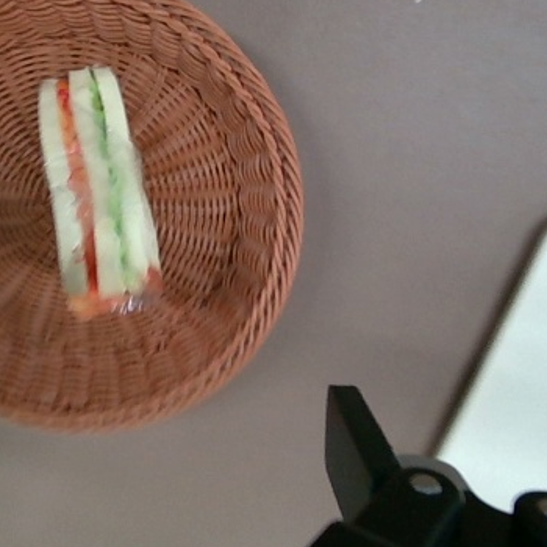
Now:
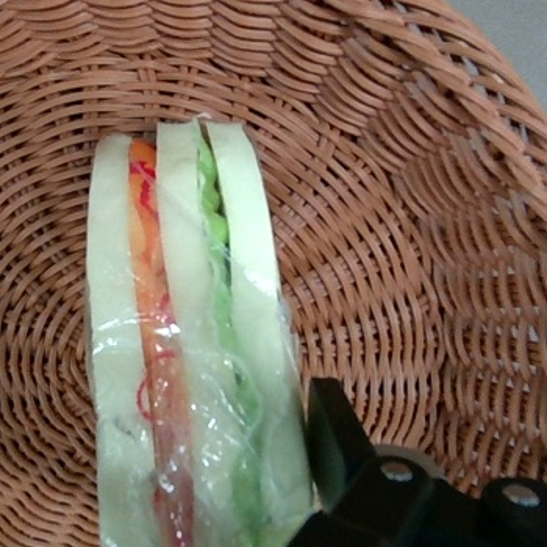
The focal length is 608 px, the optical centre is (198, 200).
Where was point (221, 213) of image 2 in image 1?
[101, 109]
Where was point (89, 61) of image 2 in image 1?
[34, 42]
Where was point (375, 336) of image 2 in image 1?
[196, 176]
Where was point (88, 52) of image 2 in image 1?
[33, 37]
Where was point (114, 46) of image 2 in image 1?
[46, 33]
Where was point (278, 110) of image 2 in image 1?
[134, 59]
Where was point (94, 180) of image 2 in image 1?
[38, 102]
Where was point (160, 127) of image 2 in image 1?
[70, 73]
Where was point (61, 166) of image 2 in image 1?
[25, 98]
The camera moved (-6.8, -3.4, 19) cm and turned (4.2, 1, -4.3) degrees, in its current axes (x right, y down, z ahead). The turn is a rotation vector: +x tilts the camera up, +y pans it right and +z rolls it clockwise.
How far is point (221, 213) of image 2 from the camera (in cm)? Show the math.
In image 1: (101, 109)
Lens distortion: small
With the camera's turn undone = (101, 109) rotated by (-4.2, -1, 4.3) degrees = (96, 147)
Disparity in x = 96 − 221 = -125 px
Pixels from centre = 96 − 198 = -102 px
Depth = (focal length × move right − pixels from centre × move ahead) ÷ disparity = (608 × (-6.8) − (-102) × 19) ÷ (-125) = (-4134.4 − (-1938)) ÷ (-125) = -2196.4 ÷ (-125) = 17.6 cm
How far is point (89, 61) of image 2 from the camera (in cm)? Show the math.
In image 1: (34, 42)
Lens distortion: small
With the camera's turn undone = (34, 42) rotated by (-4.2, -1, 4.3) degrees = (36, 76)
Disparity in x = 36 − 89 = -53 px
Pixels from centre = 36 − 198 = -162 px
Depth = (focal length × move right − pixels from centre × move ahead) ÷ disparity = (608 × (-6.8) − (-162) × 19) ÷ (-53) = (-4134.4 − (-3078)) ÷ (-53) = -1056.4 ÷ (-53) = 19.9 cm
